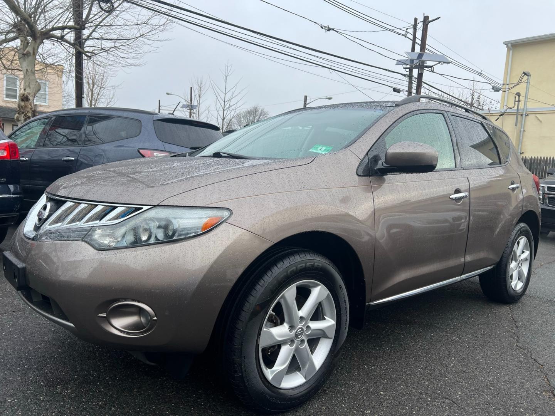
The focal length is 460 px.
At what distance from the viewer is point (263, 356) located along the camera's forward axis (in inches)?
85.4

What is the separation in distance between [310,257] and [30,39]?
45.0 ft

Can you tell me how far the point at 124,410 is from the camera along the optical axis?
204 centimetres

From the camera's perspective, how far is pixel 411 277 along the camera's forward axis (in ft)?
9.02

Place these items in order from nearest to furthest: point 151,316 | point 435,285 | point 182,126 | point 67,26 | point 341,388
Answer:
point 151,316
point 341,388
point 435,285
point 182,126
point 67,26

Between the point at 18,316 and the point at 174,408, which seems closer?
the point at 174,408

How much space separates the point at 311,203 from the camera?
2.17m

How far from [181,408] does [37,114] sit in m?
19.6

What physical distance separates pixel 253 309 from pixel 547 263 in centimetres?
564

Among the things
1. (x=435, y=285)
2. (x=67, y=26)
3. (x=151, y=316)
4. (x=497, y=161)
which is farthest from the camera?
(x=67, y=26)

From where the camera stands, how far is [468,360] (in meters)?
2.80

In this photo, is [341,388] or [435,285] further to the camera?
[435,285]

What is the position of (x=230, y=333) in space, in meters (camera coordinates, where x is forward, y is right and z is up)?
(1.90, -0.19, -0.52)

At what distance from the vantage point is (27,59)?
12.4 metres

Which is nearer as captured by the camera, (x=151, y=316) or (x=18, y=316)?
(x=151, y=316)

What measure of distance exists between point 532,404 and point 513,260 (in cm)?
178

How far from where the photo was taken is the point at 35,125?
608 centimetres

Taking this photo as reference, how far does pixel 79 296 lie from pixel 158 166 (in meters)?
0.88

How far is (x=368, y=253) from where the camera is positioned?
2.41 m

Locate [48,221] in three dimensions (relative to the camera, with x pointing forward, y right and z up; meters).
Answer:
(2.12, -1.06, -0.06)

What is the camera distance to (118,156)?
528 centimetres

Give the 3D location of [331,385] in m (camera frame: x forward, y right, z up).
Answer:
(2.41, 0.28, -0.94)

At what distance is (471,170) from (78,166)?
4.29m
